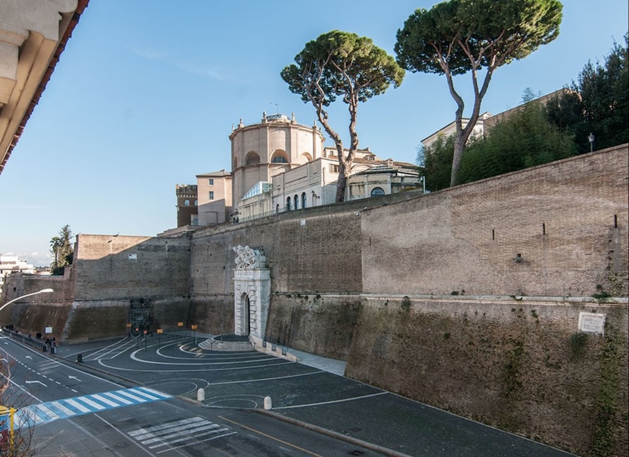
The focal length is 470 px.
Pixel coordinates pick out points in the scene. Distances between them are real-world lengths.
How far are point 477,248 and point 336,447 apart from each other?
785 centimetres

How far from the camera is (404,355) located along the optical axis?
17.8 m

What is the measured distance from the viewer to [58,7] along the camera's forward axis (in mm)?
3215

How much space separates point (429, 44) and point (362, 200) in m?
8.58

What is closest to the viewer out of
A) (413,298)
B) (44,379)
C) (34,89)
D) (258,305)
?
(34,89)

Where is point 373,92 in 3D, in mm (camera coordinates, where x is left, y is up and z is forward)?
(-3944, 9153, 31594)

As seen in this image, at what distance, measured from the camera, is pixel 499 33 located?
21.2 m

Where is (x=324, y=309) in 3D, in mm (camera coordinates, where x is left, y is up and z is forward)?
(-571, -4464, 25922)

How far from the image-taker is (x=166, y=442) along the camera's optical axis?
14312 millimetres

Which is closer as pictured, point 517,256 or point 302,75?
point 517,256

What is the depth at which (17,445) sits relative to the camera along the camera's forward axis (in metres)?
8.79

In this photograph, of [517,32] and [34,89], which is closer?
[34,89]

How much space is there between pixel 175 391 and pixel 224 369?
3985 millimetres

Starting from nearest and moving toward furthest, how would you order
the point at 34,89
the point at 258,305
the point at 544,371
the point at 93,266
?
1. the point at 34,89
2. the point at 544,371
3. the point at 258,305
4. the point at 93,266

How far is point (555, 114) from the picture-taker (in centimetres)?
2292

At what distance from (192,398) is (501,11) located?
68.0ft

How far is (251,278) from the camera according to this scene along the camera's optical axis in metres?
31.5

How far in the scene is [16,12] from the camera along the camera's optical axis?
3.01 m

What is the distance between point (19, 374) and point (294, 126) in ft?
108

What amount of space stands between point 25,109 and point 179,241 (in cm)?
3956

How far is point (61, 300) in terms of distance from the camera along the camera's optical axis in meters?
38.6

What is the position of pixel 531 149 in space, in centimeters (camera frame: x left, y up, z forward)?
(-955, 346, 2070)

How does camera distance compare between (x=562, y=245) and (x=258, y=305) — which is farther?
(x=258, y=305)
